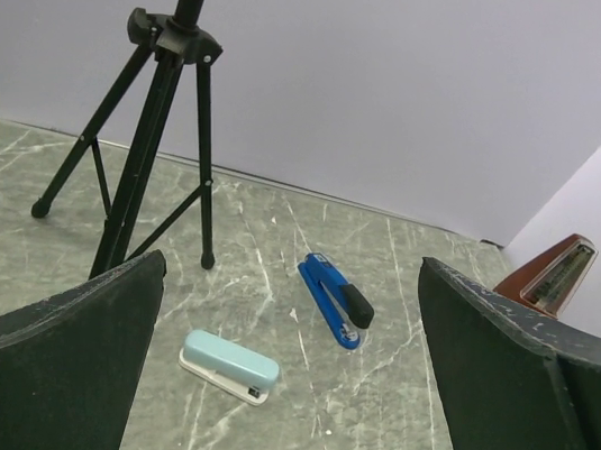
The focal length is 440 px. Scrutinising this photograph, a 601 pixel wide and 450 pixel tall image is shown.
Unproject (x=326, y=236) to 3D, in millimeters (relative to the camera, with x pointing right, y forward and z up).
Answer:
(46, 779, -19)

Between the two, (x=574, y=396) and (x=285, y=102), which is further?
(x=285, y=102)

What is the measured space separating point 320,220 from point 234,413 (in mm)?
417

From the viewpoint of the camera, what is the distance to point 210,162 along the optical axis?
0.466 metres

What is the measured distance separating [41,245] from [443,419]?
544 mm

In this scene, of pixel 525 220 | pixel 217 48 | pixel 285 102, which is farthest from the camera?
pixel 525 220

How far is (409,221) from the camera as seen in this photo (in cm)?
95.8

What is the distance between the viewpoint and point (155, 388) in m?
0.446

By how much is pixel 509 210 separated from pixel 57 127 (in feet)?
3.054

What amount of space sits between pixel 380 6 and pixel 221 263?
0.458m

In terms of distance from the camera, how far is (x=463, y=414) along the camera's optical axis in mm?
106

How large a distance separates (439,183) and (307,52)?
0.409m

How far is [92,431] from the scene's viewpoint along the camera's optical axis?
0.340ft

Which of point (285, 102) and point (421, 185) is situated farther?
point (421, 185)

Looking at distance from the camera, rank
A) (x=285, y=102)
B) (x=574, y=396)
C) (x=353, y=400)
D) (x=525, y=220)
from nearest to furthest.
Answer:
(x=574, y=396) → (x=353, y=400) → (x=285, y=102) → (x=525, y=220)

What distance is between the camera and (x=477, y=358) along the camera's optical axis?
0.097 metres

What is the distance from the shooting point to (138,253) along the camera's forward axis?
501 millimetres

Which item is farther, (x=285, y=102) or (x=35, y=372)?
(x=285, y=102)

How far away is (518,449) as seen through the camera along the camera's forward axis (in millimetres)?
80

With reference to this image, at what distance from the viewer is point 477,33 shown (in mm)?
712

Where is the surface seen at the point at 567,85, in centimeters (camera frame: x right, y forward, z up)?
(50.2, 80.2, 26.1)

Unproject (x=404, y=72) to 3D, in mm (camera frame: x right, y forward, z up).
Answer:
(179, 742, 262)

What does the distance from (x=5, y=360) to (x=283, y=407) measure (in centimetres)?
45.6
